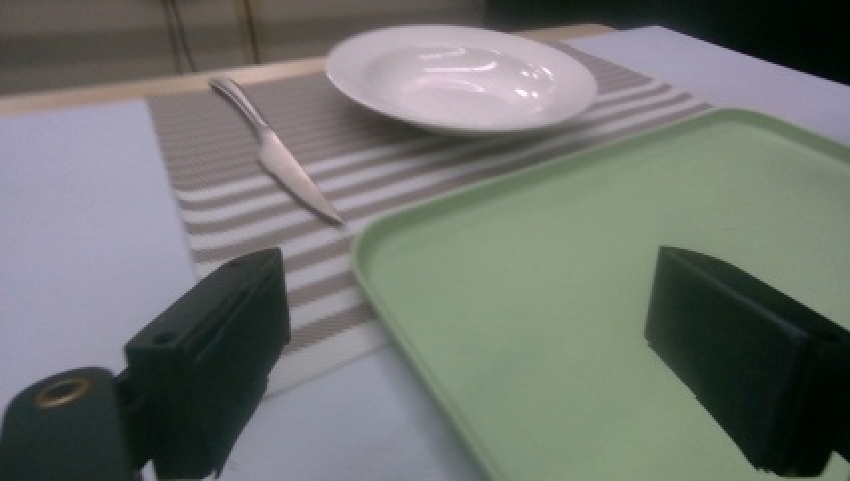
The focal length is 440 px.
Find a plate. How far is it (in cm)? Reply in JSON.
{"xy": [462, 77], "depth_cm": 39.4}
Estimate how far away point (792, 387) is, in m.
0.062
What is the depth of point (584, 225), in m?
0.253
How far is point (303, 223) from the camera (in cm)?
23.8
